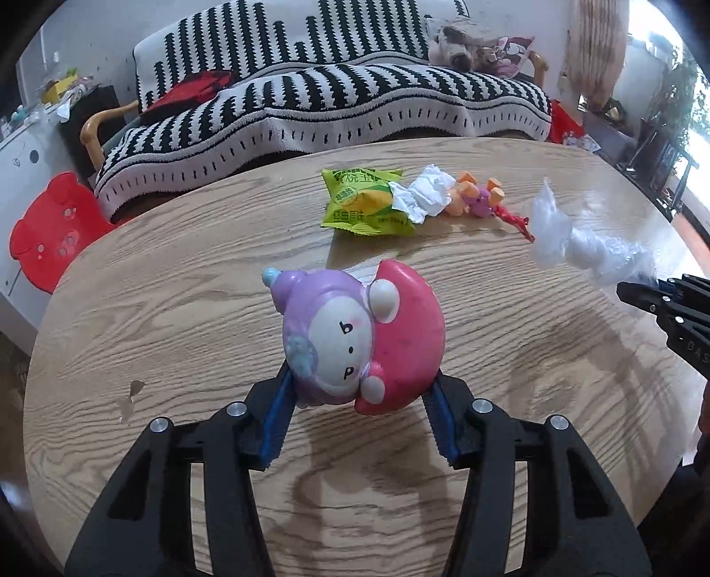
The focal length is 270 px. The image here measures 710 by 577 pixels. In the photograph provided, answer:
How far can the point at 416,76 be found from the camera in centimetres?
61.2

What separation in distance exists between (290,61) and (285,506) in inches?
49.51

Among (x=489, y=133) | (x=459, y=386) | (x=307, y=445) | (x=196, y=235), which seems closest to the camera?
(x=459, y=386)

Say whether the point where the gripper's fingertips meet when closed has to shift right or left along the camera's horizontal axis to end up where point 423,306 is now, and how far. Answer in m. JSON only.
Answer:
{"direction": "right", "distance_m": 0.023}

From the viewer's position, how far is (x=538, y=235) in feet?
0.47

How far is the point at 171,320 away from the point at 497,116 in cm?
100.5

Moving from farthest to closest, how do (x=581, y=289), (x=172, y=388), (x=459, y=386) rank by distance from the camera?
(x=581, y=289) > (x=172, y=388) > (x=459, y=386)

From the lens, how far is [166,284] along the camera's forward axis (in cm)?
22.3

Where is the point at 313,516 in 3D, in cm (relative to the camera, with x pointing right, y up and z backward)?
(-2.4, -12.9, -11.3)

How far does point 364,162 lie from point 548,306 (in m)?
0.27

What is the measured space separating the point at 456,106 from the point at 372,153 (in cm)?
54.2

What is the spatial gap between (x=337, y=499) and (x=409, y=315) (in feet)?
0.38

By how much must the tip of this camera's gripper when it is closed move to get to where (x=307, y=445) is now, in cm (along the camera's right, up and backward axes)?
(-2.8, -5.8, -0.9)

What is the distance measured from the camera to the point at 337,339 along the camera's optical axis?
0.09m

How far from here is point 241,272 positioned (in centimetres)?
22.4

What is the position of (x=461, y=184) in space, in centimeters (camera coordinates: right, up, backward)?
(9.7, 9.6, -22.6)

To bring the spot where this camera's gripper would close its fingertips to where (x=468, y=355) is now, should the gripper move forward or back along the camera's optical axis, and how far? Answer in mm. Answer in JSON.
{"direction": "forward", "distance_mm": 37}

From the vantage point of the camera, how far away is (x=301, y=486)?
12.4 centimetres

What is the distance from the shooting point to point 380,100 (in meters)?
0.61

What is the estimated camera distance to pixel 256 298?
0.676 feet

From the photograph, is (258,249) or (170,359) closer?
(170,359)

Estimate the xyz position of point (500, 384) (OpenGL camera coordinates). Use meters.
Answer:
(0.095, -0.063, -0.153)

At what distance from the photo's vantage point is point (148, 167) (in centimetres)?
54.0

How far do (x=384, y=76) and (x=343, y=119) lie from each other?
19.9 cm

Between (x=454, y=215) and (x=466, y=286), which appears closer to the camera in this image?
(x=466, y=286)

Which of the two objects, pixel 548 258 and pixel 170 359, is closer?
pixel 548 258

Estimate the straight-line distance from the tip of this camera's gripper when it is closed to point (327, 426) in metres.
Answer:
0.05
